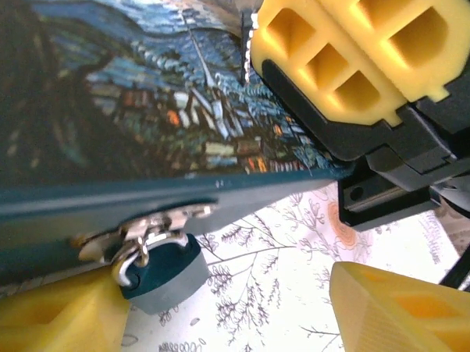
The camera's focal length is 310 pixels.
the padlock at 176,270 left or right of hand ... Left.
